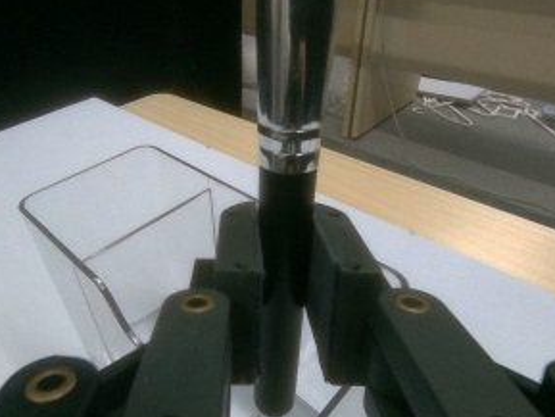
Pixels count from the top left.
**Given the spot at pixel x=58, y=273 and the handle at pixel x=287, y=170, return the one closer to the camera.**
The handle at pixel x=287, y=170

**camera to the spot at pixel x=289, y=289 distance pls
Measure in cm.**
Around 8.7 centimetres

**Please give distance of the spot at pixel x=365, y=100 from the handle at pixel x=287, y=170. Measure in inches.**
Around 68.9 inches

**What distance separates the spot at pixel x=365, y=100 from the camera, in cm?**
Around 173.1 centimetres

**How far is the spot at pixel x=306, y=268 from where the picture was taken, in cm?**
Around 8.7 centimetres

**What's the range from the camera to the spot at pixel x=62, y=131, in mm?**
Around 413 millimetres

